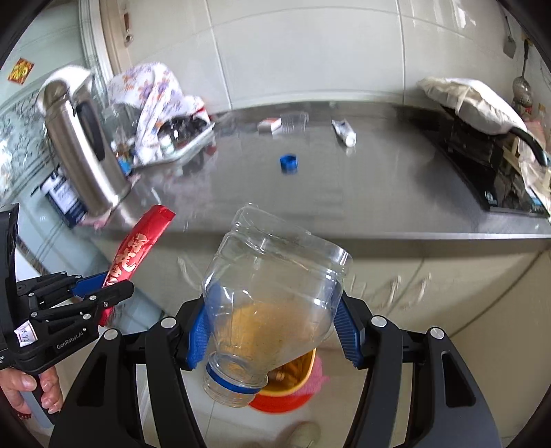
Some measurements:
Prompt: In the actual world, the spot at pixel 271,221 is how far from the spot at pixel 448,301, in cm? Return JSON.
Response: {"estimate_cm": 49.6}

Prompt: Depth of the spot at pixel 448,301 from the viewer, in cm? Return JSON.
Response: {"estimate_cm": 34.7}

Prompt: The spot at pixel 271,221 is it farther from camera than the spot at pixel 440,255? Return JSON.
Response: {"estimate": false}

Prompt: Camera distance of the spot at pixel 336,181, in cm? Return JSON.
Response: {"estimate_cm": 31.9}

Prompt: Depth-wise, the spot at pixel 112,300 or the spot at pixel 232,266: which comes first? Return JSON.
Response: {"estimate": "spot at pixel 232,266"}

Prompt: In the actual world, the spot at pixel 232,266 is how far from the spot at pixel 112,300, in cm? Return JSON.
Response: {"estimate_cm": 12.0}

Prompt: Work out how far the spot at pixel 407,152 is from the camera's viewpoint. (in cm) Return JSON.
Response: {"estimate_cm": 36.5}

